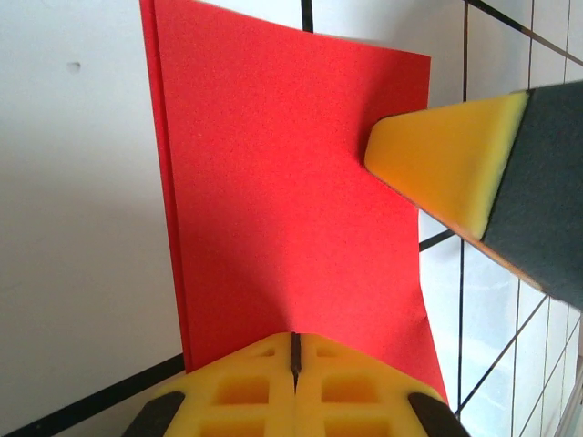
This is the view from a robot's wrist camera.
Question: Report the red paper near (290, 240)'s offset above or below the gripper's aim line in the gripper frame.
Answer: up 3.0 cm

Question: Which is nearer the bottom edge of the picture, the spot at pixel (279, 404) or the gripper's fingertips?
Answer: the spot at pixel (279, 404)

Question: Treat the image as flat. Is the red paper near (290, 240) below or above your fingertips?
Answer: above

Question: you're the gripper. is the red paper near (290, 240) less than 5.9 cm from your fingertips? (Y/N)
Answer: Y

